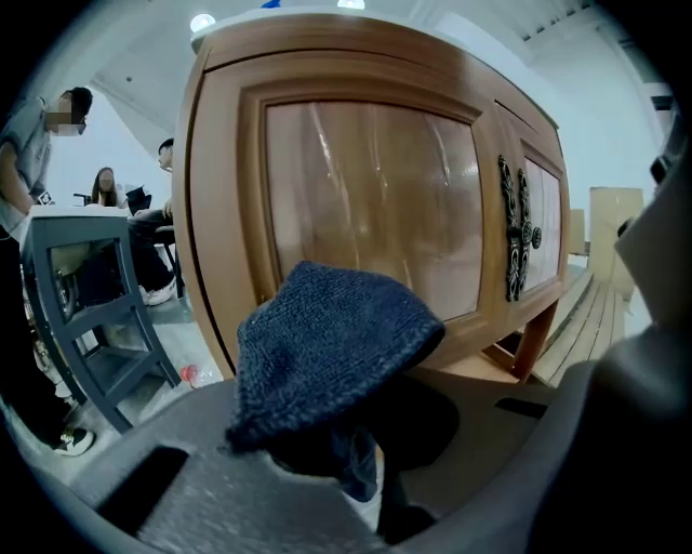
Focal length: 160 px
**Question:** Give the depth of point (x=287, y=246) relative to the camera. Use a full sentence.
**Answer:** Measured from the camera, point (x=287, y=246) is 9.6 cm away.

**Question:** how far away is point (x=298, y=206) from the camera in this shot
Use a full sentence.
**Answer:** Point (x=298, y=206) lies at roughly 9.2 cm from the camera.

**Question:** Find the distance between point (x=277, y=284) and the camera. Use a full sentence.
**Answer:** In this image, the depth of point (x=277, y=284) is roughly 9.7 cm.

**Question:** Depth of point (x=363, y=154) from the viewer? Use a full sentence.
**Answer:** The depth of point (x=363, y=154) is 9.2 cm.

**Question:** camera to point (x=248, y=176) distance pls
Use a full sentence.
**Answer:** From the lens, point (x=248, y=176) is about 7.9 cm away.

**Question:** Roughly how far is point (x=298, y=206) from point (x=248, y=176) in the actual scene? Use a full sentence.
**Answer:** A straight line from point (x=298, y=206) to point (x=248, y=176) would be 3.6 cm long.

